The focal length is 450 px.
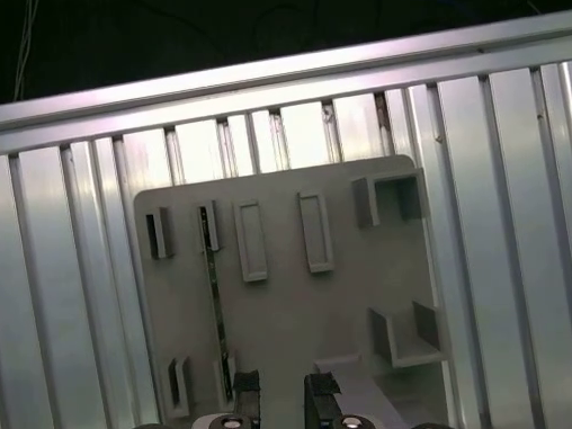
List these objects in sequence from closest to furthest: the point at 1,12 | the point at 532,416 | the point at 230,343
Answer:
the point at 230,343
the point at 532,416
the point at 1,12

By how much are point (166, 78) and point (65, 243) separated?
0.145m

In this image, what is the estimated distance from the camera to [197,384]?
0.319m

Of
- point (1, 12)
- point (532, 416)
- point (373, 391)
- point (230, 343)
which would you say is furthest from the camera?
point (1, 12)

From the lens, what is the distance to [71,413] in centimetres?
32.1

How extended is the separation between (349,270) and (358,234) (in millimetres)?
27

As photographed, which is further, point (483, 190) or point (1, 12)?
point (1, 12)

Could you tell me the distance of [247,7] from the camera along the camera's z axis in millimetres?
1129

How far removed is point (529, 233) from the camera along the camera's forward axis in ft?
1.129

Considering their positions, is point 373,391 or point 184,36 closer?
point 373,391

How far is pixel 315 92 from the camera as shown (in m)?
0.334

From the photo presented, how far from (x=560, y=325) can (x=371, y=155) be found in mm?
191

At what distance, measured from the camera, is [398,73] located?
339mm

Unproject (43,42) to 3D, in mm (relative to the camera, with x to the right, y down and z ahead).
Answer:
(-622, -442, 1100)

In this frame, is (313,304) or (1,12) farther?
(1,12)

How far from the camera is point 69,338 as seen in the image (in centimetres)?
32.1

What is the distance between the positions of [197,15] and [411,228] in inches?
39.17

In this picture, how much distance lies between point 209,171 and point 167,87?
0.231 ft

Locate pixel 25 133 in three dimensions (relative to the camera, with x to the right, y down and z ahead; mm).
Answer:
(-195, -61, 320)

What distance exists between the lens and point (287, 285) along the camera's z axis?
0.323 m

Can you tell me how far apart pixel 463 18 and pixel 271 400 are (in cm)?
115.4

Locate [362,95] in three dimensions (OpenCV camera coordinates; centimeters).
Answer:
(5.6, -8.9, 33.7)

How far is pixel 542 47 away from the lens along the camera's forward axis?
0.346m
